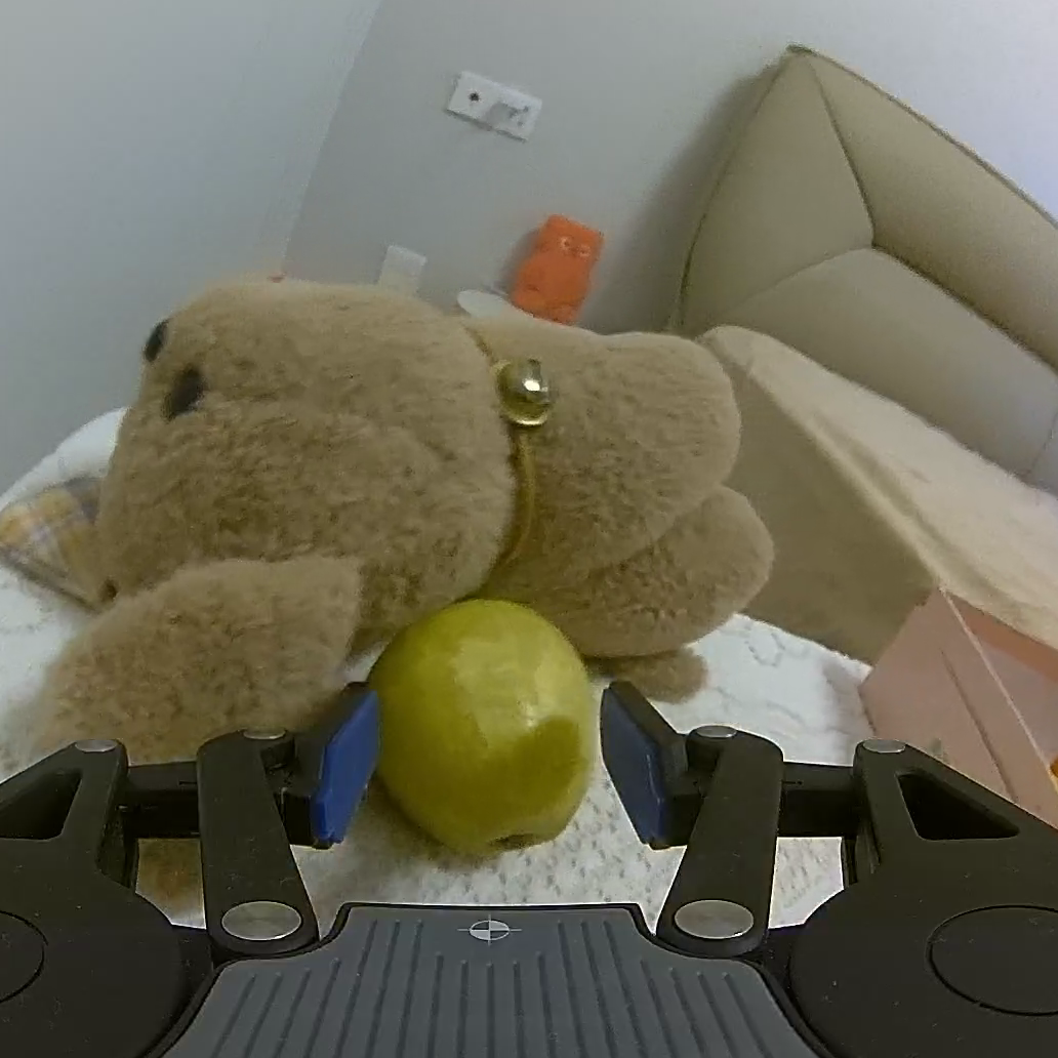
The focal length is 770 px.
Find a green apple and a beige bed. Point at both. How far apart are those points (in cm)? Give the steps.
Green apple: pixel (484, 724), depth ≈ 16.5 cm
Beige bed: pixel (945, 411), depth ≈ 137.0 cm
Offset in the image plane ≈ 98.6 cm
Depth offset = 137.0 - 16.5 = 120.5 cm
Distance = sqrt(offset in the image plane^2 + depth offset^2) = sqrt(98.6^2 + 120.5^2) = 155.7 cm
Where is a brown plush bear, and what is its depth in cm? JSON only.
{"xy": [402, 493], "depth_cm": 18.0}
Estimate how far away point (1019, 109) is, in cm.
122.8
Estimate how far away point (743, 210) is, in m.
1.26
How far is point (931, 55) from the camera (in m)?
1.21
